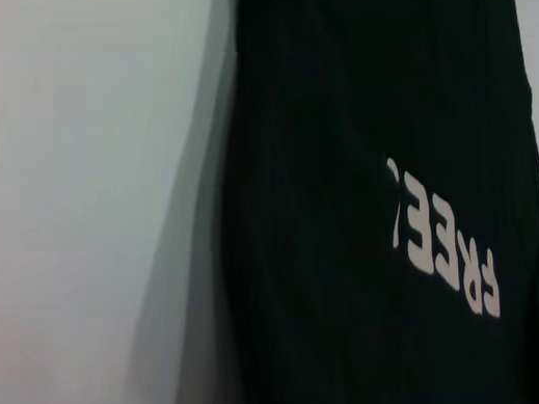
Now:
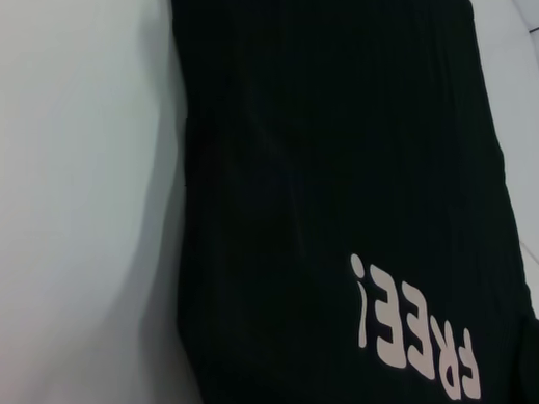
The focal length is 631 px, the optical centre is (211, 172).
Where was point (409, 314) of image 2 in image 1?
[438, 224]
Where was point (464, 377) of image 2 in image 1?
[486, 294]
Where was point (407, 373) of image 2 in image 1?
[434, 279]
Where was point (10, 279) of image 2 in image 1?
[74, 116]
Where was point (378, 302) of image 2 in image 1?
[411, 208]
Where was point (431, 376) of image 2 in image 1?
[456, 286]
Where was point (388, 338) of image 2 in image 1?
[419, 243]
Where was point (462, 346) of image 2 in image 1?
[485, 264]
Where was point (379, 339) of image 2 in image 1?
[410, 242]
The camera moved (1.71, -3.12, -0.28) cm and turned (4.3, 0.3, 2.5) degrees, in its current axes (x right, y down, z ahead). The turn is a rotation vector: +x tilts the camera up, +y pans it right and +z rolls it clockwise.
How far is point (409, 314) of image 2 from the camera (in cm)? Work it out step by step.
Same point in image 1: (438, 224)
Lens distortion: small
Corrected for the turn = (438, 224) rotated by (-4.3, -0.3, -2.5) degrees = (439, 262)
Parallax in y = 262 - 314 = -52 px
Pixels from centre = 262 - 172 = 90 px
Depth = (focal length * move down - pixels from centre * move ahead) / parallax = (631 * (-3.12) - 90 * (-0.28)) / (-52) = (-1968.72 - (-25.2)) / (-52) = -1943.52 / (-52) = 37.4 cm
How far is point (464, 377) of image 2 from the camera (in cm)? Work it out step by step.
Same point in image 1: (486, 294)
Lens distortion: small
Corrected for the turn = (486, 294) rotated by (-4.3, -0.3, -2.5) degrees = (493, 331)
Parallax in y = 331 - 377 = -46 px
Pixels from centre = 331 - 172 = 159 px
Depth = (focal length * move down - pixels from centre * move ahead) / parallax = (631 * (-3.12) - 159 * (-0.28)) / (-46) = (-1968.72 - (-44.52)) / (-46) = -1924.2 / (-46) = 41.8 cm
